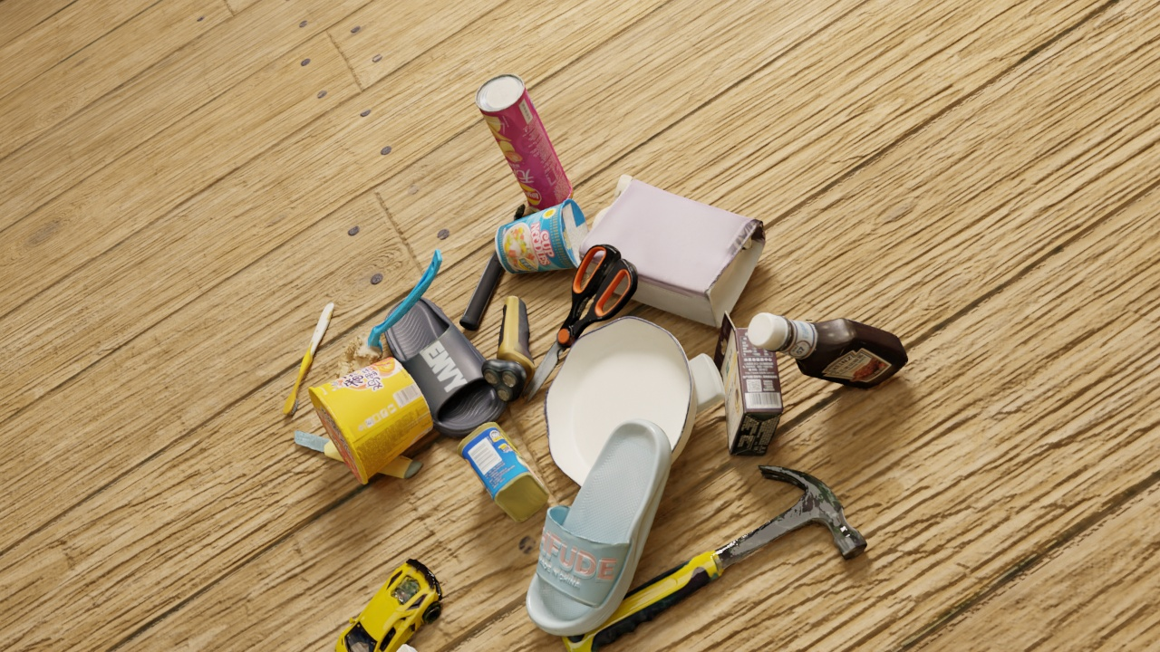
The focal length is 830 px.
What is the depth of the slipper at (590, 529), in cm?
86.2
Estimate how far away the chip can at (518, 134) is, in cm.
116.1
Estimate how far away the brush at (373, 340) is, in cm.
110.8
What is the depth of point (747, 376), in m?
0.894
